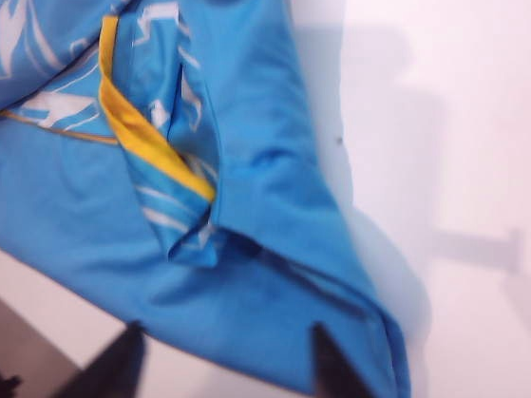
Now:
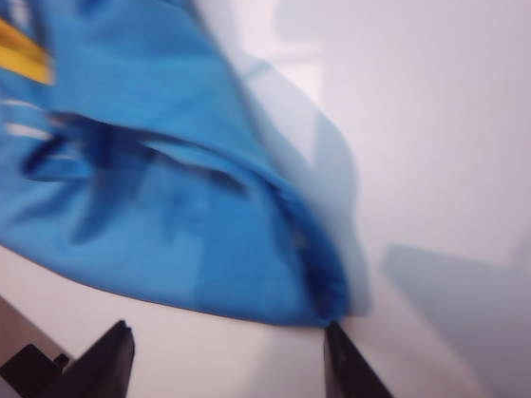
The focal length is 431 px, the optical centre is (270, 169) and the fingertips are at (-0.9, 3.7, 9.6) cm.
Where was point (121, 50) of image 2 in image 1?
[284, 201]
